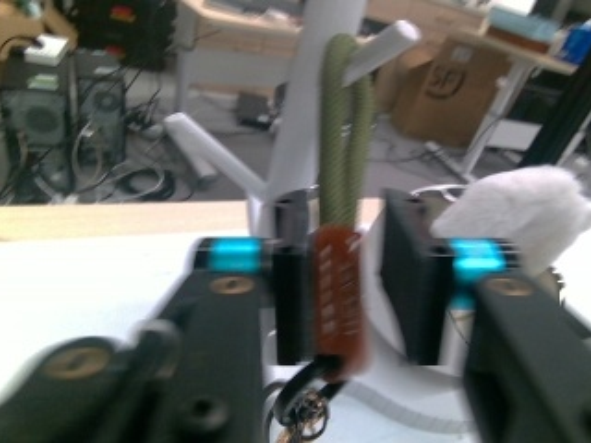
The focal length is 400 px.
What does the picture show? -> A gripper's two dark fingers are closing around a keychain with a green cord loop that hangs from a white stand.
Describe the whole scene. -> In a cluttered indoor workspace, a gripper reaches over a white tabletop toward a white stand with pegs, where a strap with a green cord and a reddish-brown section hangs. A fluffy white object is on the right. Behind the table are computer towers, tangled cables, desks and a cardboard box on a grey floor.
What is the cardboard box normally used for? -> It is used for packing, storing or shipping things.
Along the viewing direction, how far away is point <263, 96>? Give it in m. -> 2.44 m
How far from the keychain strap seen at <338, 277> is point <202, 111>? Give it in m. -> 2.27 m
Is the keychain strap seen at <338, 277> nearer the camera than point <390, 154>, or is it the reverse? -> The keychain strap seen at <338, 277>
Where along the depth axis is point <202, 111>, counting from the camera? Give it in m. -> 2.21 m
